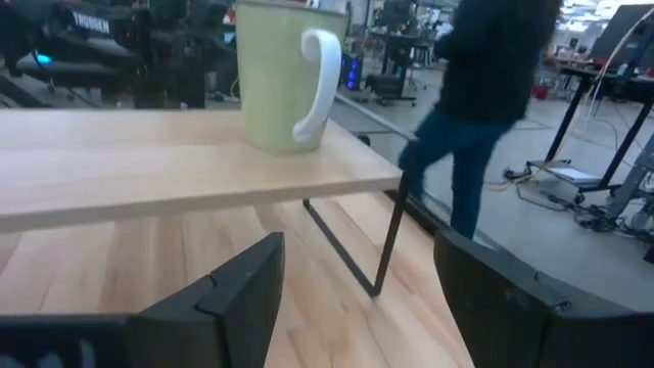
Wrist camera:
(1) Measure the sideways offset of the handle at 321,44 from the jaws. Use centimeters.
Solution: left by 1.6
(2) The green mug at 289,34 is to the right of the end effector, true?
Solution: Nope
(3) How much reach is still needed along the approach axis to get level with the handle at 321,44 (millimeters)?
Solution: 157
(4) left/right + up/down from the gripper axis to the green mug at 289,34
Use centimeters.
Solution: left by 3.9, up by 7.5
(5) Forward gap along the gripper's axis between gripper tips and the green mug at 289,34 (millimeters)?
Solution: 175
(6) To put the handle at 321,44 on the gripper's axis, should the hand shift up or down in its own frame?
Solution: up
